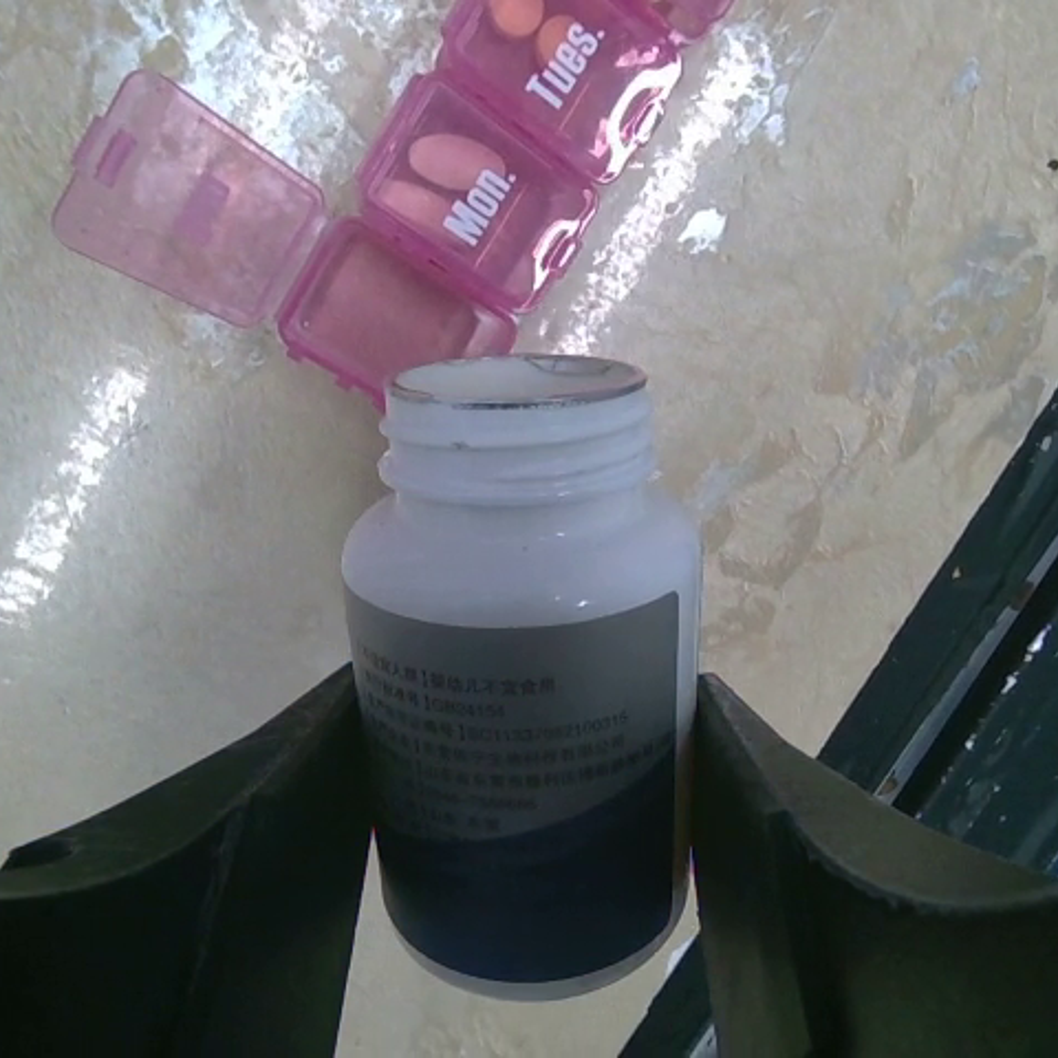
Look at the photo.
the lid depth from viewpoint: 5.1in
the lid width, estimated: 1.1in
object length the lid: 1.5in
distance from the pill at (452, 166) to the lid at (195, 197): 1.8in
